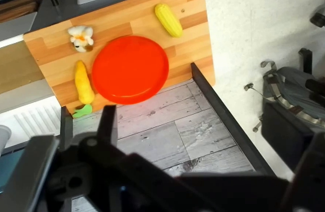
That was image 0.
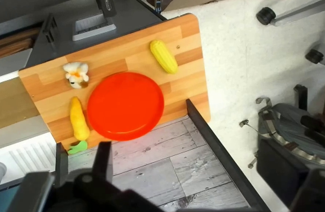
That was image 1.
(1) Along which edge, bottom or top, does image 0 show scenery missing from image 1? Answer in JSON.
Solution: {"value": "bottom"}
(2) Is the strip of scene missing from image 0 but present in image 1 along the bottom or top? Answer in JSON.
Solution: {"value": "top"}
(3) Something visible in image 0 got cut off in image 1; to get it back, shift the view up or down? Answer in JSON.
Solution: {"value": "down"}
